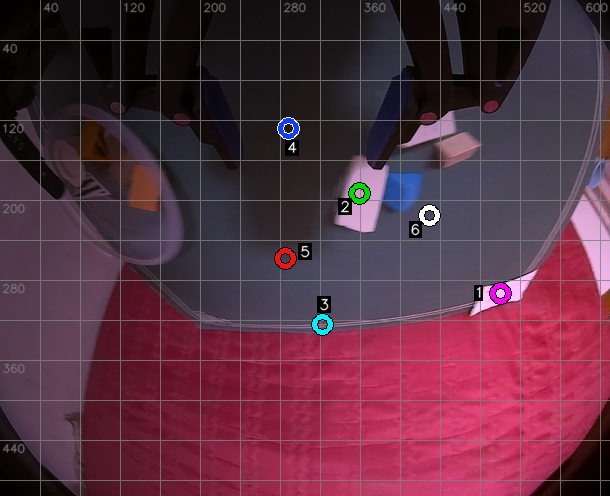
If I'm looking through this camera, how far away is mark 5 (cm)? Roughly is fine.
28
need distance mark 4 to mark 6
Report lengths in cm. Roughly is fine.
16
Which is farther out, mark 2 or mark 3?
mark 3
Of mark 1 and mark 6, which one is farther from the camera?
mark 1
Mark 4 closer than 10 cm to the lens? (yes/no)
no
